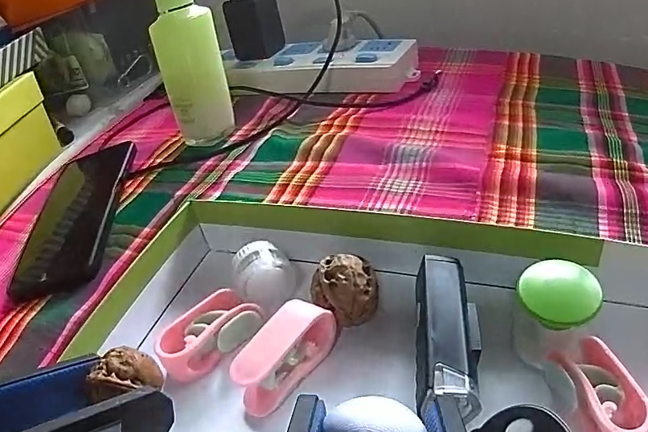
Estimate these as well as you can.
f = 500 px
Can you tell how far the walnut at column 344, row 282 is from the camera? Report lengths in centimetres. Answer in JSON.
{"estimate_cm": 20.0}
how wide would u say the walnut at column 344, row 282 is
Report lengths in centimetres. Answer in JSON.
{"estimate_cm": 2.8}
